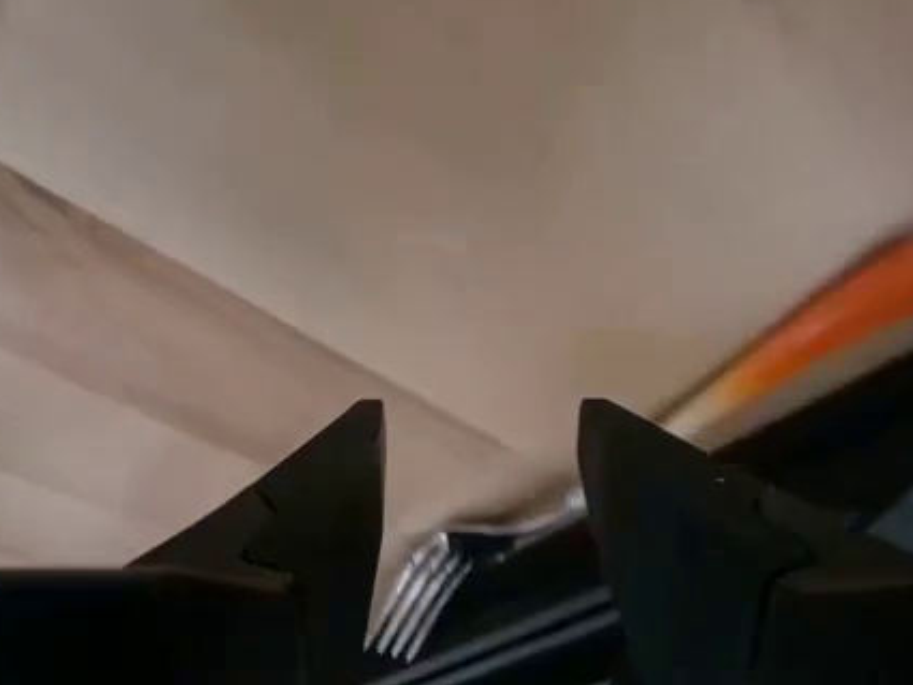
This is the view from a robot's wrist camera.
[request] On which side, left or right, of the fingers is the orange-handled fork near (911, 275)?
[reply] Right
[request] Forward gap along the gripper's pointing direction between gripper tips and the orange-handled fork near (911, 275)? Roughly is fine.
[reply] 2 cm
